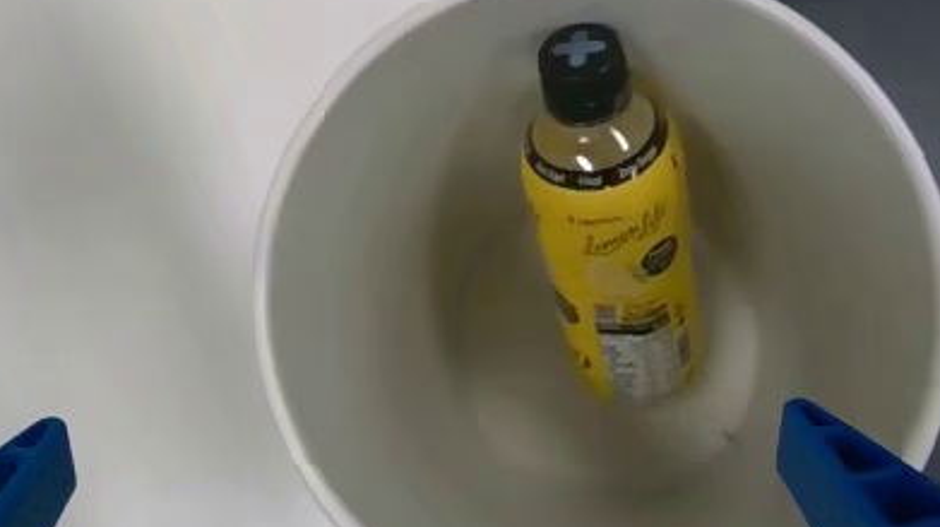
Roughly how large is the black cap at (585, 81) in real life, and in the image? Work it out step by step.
Physical span ≈ 3.4 cm
Opposite edges: (576, 26), (592, 121)
Span in pixels = √((592 - 576)² + (121 - 26)²) = 96 px
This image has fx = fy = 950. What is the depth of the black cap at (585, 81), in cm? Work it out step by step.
Depth = focal length · physical span / span in pixels = 950 · 3.4 / 96 = 33.6 cm
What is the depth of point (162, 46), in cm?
61.7
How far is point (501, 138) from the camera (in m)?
0.413
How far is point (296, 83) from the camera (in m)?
0.589
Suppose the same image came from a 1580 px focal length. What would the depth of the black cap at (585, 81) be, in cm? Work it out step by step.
Depth = focal length · physical span / span in pixels = 1580 · 3.4 / 96 = 56.0 cm
